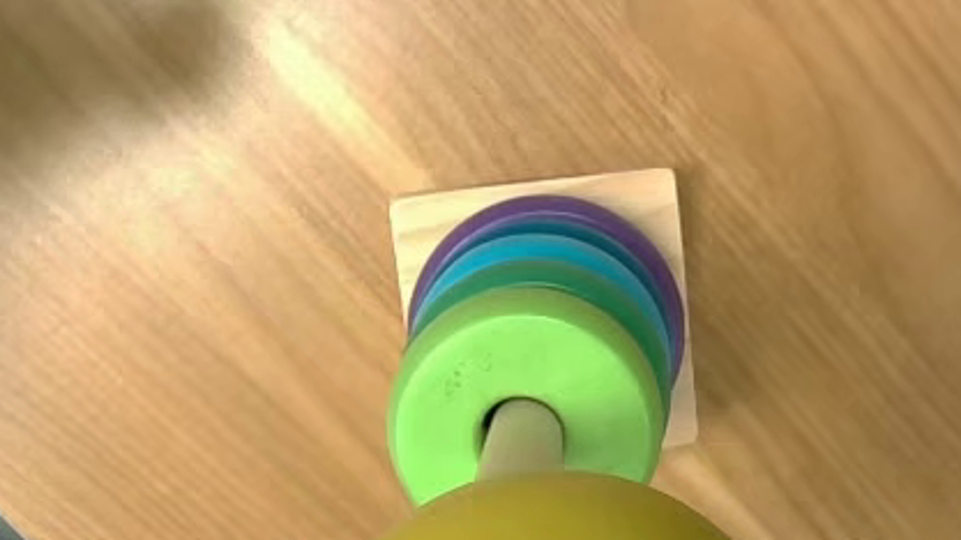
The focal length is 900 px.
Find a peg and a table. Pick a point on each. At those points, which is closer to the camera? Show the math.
Peg: at (519, 441), depth: about 15.1 cm
Table: at (888, 72), depth: about 26.9 cm
Compare the depths: 15.1 < 26.9
Answer: peg
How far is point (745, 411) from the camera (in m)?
0.289
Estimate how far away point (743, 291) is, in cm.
28.2
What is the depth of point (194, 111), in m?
0.275
